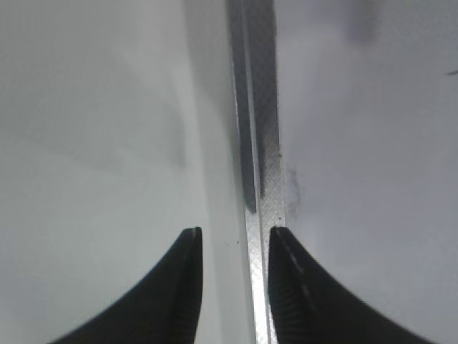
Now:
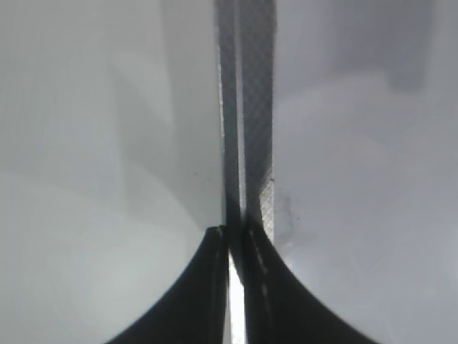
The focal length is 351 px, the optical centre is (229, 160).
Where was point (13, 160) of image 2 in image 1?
[70, 146]
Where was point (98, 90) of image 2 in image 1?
[138, 86]
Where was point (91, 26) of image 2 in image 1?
[134, 36]
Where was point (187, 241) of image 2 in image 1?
[210, 213]
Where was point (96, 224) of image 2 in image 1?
[135, 199]
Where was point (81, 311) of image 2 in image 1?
[121, 277]
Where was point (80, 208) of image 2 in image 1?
[122, 185]
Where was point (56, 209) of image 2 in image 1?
[103, 186]
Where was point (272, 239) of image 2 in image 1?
[281, 207]
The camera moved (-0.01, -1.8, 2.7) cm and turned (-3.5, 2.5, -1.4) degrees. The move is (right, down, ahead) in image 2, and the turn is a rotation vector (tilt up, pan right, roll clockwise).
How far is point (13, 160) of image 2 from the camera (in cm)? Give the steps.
In image 1: (70, 146)
Lens distortion: small
With the camera's turn undone = (70, 146) rotated by (3.5, -2.5, 1.4) degrees = (51, 120)
Parallax in y = 120 - 160 = -40 px
Pixels from centre = 120 - 160 = -40 px
Depth = (focal length × move down - pixels from centre × move ahead) / parallax = (351 × (-1.8) - (-40) × 2.7) / (-40) = (-631.8 - (-108)) / (-40) = -523.8 / (-40) = 13.1 cm
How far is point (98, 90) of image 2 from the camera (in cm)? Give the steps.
In image 1: (138, 86)
Lens distortion: small
With the camera's turn undone = (138, 86) rotated by (3.5, -2.5, 1.4) degrees = (122, 60)
Parallax in y = 60 - 90 = -30 px
Pixels from centre = 60 - 160 = -100 px
Depth = (focal length × move down - pixels from centre × move ahead) / parallax = (351 × (-1.8) - (-100) × 2.7) / (-30) = (-631.8 - (-270)) / (-30) = -361.8 / (-30) = 12.1 cm
